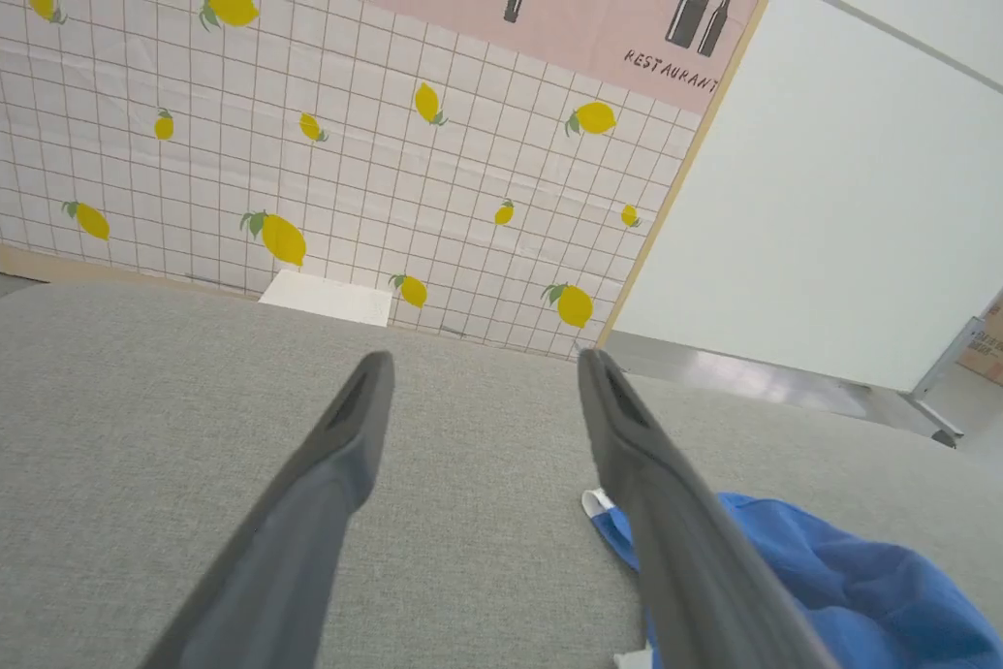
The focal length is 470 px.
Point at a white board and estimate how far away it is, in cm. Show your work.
Location: (879, 187)
Edges: (794, 366), (941, 63)
Apparent span = √((941 − 794)² + (366 − 63)²) = 337 px
Physical span ≈ 77.7 cm
Depth = focal length × physical span ÷ apparent span = 470 × 77.7 ÷ 337 = 108.4 cm
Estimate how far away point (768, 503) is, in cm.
29.4
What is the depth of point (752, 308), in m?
1.225
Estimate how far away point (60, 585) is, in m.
0.191
